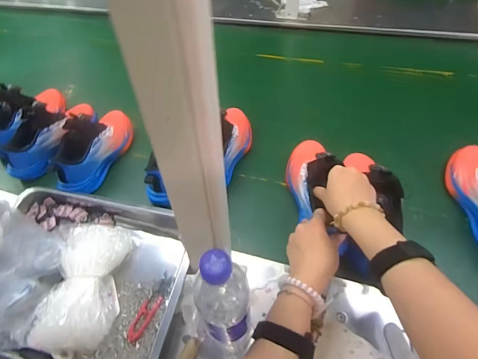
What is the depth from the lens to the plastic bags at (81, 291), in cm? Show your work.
Edges: (108, 226), (58, 356)
Real size across the view ≈ 20.9 cm
Size in pixels = √((108 − 58)² + (356 − 226)²) = 139 px
Focal length ≈ 330 px
Distance = focal length × real size ÷ size in pixels = 330 × 20.9 ÷ 139 = 49.6 cm
